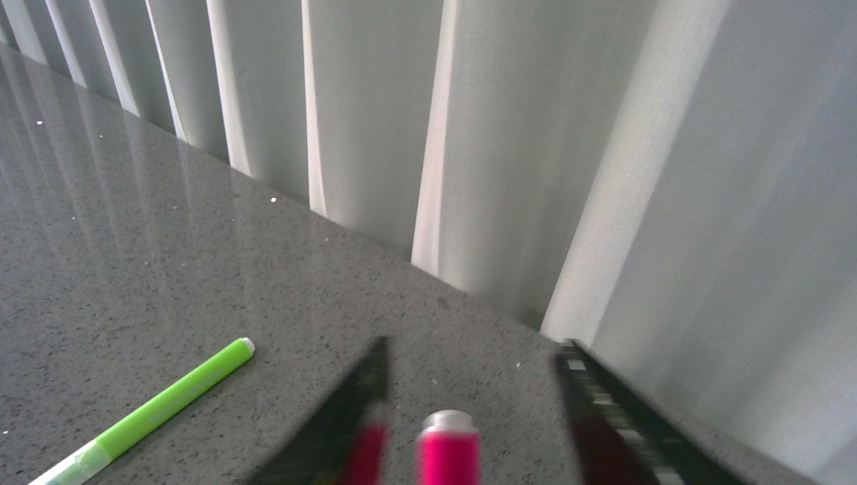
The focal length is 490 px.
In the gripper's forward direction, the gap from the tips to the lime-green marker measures 8.8 centimeters.
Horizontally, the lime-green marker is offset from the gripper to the left.
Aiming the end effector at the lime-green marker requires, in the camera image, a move down.
